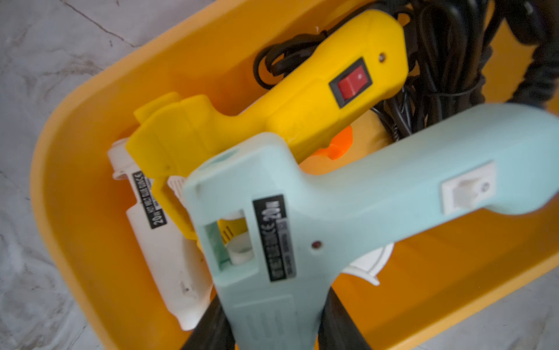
Question: Compared with the jaws, is the yellow hot melt glue gun on the left or the right? Tell me briefly.
Answer: The yellow hot melt glue gun? right.

Question: How far from the camera would you say the yellow hot melt glue gun is, in centimetres? Roughly is fine. Tell me briefly.
Answer: Around 7 centimetres.

Question: Estimate the vertical offset, in the tool frame, from the end-effector axis to the yellow hot melt glue gun. [centimetres] Roughly is fine. Tell me briefly.
Answer: Moving 9 centimetres up aligns it.

